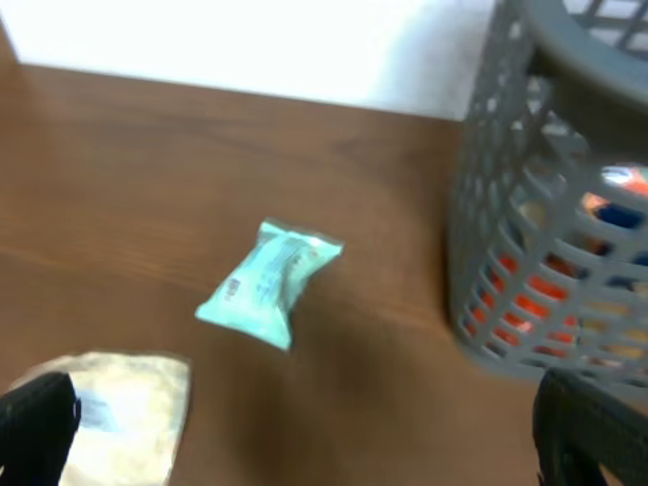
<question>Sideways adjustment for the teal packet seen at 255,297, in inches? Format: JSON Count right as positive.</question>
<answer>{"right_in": -0.9}</answer>
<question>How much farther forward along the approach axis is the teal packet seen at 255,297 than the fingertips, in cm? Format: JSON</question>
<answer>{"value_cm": 24.2}</answer>
